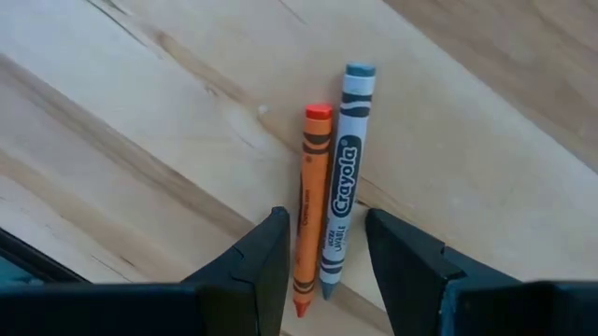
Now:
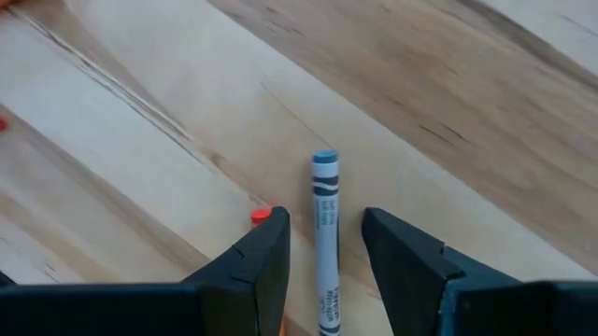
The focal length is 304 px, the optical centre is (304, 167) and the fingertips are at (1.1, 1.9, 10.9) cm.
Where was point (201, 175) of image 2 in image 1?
[153, 65]
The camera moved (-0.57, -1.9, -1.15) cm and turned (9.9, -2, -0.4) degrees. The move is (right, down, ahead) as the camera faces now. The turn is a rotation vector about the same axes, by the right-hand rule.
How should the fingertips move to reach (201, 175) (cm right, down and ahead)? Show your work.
In image 1: (153, 65)
Lens distortion: small
Without the rotation = (153, 65) rotated by (-9.9, 2, 0.4) degrees = (172, 121)
Disparity in y = 121 - 175 = -54 px
Pixels from centre = 121 - 167 = -46 px
Depth = (focal length * move down - pixels from centre * move ahead) / disparity = (304 * (-1.9) - (-46) * (-1.15)) / (-54) = (-577.6 - 52.9) / (-54) = -630.5 / (-54) = 11.7 cm
Right of the camera = (x - centre x) * depth / focal length = (201 - 304) * 11.7 / 304 = -4.0 cm
Down from the camera = (y - centre y) * depth / focal length = (175 - 167) * 11.7 / 304 = 0.3 cm
Offset = (right, down, depth) - fingertips = (-4.0, 0.3, 11.7) - (1.1, 1.9, 10.9) = (-5.1, -1.6, 0.8) cm
Between the fingers? no
